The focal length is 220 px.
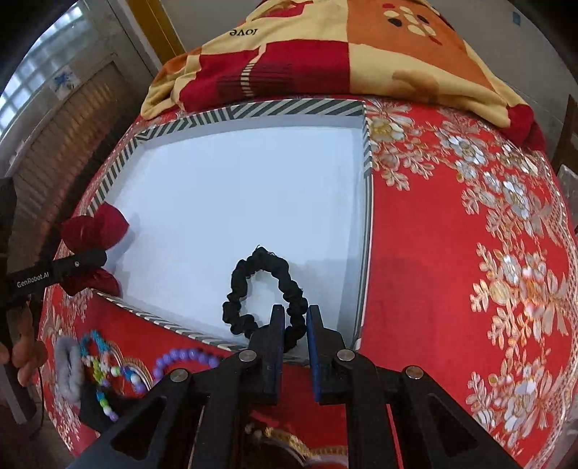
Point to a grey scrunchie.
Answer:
(68, 367)

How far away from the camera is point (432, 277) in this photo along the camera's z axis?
0.136 m

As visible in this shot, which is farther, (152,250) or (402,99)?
(402,99)

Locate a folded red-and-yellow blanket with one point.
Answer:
(325, 54)

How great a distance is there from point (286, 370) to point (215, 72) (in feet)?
1.375

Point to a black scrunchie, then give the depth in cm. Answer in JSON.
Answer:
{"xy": [260, 288], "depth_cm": 15.4}

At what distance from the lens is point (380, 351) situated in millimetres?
125

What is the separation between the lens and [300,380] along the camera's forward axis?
0.418 feet

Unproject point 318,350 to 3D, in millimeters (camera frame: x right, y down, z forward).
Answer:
(11, 38, 83)

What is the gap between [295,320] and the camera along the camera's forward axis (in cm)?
12.6

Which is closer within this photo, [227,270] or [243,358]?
[243,358]

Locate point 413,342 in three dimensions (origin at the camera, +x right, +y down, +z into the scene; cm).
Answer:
(8.1, 5.7, 12.3)

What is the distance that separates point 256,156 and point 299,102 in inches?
2.83

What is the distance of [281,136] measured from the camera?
0.213 m

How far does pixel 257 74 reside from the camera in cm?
22.2

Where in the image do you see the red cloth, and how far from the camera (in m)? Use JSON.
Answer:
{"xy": [451, 252], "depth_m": 0.139}

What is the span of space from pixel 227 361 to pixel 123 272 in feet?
0.630

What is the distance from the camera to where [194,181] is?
0.693ft

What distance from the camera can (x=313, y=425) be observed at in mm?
114

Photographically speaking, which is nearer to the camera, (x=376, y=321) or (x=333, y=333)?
(x=333, y=333)

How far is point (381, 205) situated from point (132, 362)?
0.260m
